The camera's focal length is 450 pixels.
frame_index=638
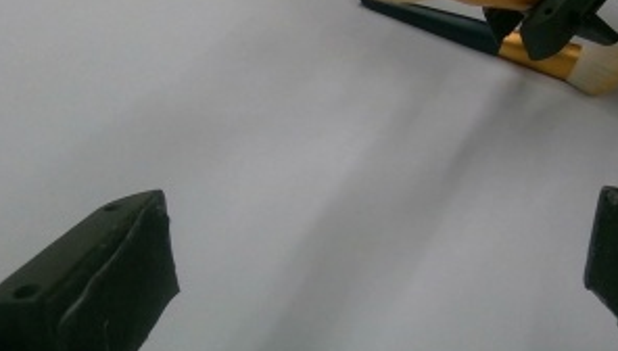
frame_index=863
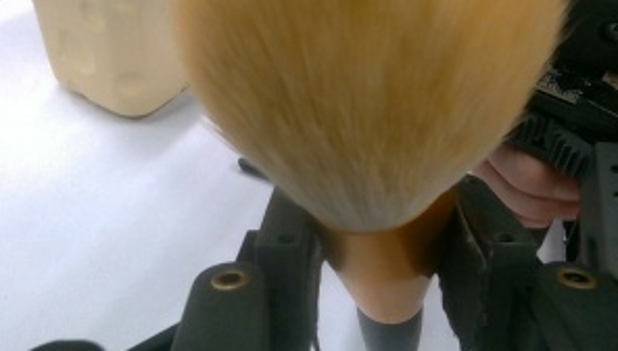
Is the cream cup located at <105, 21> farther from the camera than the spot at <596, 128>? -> Yep
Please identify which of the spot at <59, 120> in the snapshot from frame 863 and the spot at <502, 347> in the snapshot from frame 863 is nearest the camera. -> The spot at <502, 347> in the snapshot from frame 863
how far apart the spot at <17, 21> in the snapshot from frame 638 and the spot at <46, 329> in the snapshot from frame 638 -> 9.9 in
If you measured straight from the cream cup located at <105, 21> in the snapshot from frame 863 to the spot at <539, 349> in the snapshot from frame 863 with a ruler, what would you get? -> 10.8 in
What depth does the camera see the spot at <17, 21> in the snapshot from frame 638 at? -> 10.0 in
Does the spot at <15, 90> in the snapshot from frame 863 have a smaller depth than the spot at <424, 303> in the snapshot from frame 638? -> Nope
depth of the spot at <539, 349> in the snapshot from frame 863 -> 2.6 in
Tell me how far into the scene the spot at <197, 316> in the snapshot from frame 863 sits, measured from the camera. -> 2.5 in
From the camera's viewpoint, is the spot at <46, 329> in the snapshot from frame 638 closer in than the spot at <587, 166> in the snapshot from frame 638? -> Yep
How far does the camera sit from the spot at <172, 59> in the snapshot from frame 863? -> 12.3 in
